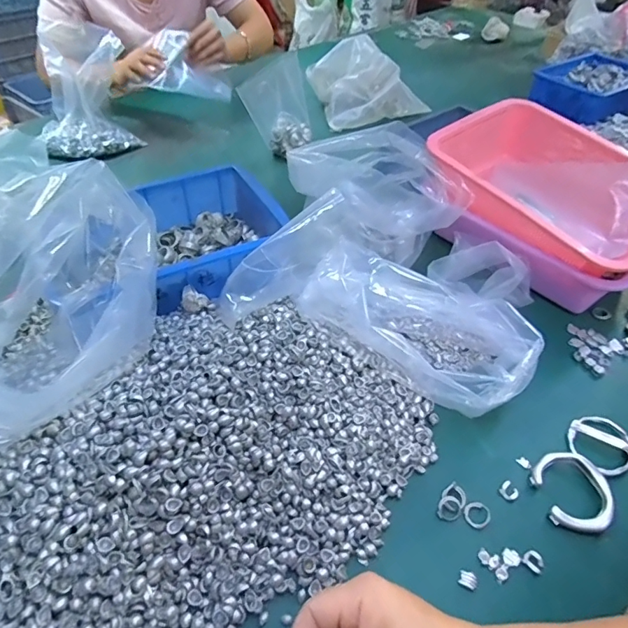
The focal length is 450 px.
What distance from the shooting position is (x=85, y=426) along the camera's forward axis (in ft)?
1.24

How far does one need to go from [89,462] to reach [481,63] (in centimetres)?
138.4

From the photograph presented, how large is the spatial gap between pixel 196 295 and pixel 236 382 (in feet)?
0.46

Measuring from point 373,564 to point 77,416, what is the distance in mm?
281

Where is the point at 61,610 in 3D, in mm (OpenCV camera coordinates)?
(-182, 214, 327)

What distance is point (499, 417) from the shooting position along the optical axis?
48.3 centimetres

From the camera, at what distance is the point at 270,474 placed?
406mm

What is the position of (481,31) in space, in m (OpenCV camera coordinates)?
(0.503, -0.849, 1.362)

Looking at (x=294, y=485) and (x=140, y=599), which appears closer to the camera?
(x=140, y=599)

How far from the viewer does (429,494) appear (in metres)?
0.42

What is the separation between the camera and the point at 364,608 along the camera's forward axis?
26.4 centimetres

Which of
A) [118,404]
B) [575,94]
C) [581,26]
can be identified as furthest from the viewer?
[581,26]

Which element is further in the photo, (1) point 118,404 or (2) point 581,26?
(2) point 581,26

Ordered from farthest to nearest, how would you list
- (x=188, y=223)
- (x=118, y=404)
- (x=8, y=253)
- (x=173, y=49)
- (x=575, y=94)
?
(x=575, y=94), (x=173, y=49), (x=188, y=223), (x=8, y=253), (x=118, y=404)

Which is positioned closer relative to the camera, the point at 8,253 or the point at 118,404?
the point at 118,404

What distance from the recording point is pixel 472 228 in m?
0.61

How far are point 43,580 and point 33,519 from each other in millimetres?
44

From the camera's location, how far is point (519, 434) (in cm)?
46.8

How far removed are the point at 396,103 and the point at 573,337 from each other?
25.95 inches

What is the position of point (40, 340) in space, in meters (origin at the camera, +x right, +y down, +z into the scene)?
(-0.303, 0.030, 0.501)

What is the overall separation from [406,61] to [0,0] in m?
1.79

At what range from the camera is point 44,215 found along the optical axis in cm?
49.8

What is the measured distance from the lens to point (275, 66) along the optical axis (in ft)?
2.67
